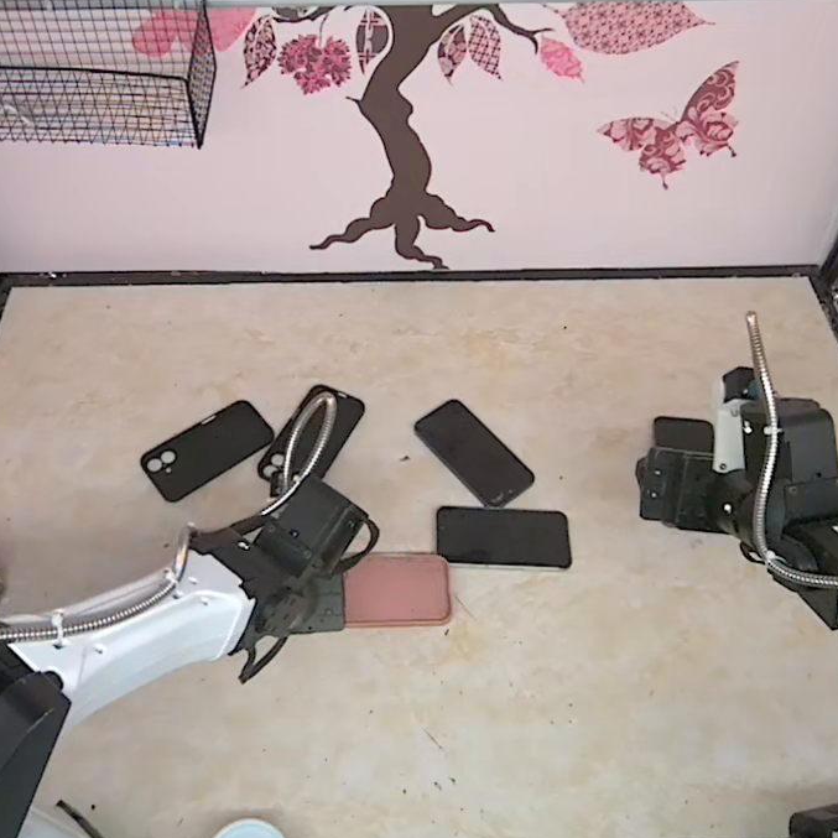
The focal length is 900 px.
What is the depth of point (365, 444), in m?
1.066
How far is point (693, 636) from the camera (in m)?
0.917
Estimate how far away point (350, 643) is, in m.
0.916
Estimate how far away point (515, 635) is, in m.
0.916
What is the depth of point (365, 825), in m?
0.803
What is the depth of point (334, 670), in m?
0.890
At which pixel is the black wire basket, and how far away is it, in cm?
(118, 71), 82.1 cm
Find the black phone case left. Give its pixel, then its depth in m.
(192, 457), 1.051 m
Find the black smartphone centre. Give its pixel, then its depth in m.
(452, 431), 1.082 m
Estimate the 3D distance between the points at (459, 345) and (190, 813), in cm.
62.1
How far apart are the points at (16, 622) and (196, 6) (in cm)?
67.2
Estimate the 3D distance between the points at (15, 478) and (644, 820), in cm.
74.7
